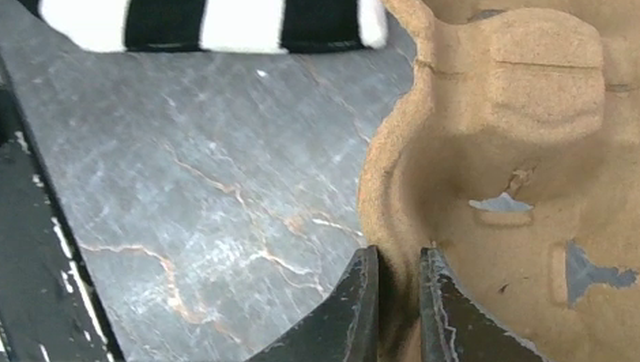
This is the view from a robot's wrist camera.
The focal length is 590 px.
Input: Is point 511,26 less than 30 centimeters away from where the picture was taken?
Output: yes
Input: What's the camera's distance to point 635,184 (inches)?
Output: Roughly 6.2 inches.
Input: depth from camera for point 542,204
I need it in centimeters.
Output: Looks like 18.2 centimeters.
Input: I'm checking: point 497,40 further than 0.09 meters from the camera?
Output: yes
